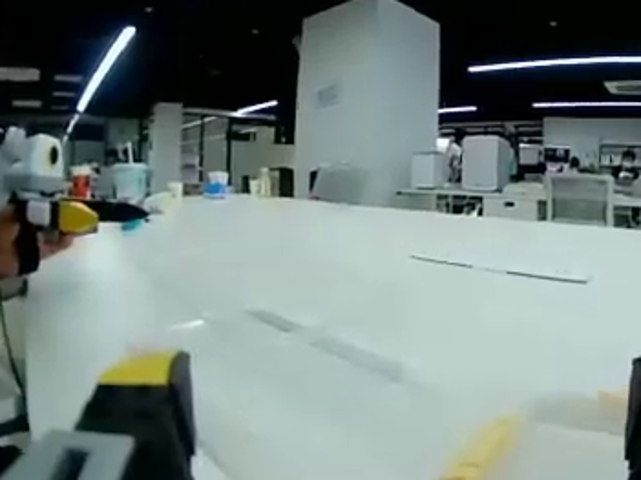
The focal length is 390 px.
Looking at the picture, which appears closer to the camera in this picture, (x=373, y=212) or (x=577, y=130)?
(x=373, y=212)

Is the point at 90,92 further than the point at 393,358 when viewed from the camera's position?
Yes

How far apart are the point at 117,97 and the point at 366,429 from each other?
21.528 feet

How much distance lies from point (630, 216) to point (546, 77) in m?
3.165

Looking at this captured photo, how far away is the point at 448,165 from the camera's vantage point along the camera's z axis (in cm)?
286.8

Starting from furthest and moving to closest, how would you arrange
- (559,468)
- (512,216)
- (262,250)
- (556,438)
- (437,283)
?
1. (512,216)
2. (262,250)
3. (437,283)
4. (556,438)
5. (559,468)

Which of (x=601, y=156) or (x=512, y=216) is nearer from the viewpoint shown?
(x=512, y=216)

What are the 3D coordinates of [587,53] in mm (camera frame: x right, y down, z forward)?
(3105, -2210, 3372)

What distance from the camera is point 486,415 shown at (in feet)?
0.643

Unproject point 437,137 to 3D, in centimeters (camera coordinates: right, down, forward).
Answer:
(117.6, -104.1, 368.9)

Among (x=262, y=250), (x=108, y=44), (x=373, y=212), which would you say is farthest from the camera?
(x=108, y=44)

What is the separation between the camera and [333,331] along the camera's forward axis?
341 mm

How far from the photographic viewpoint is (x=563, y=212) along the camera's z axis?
198.2 centimetres

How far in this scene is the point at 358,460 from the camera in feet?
0.561

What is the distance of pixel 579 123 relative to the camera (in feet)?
14.888

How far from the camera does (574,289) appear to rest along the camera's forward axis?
1.309 ft

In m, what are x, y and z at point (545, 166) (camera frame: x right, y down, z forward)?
(3.075, -0.976, 4.590)

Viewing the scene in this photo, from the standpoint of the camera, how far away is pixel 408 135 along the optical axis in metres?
3.407

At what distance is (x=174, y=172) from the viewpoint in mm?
5435

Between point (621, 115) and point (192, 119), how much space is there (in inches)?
248.31

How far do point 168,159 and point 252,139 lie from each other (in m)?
1.517

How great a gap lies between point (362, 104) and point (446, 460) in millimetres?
3271

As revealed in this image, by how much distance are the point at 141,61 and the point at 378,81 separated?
376.3 centimetres
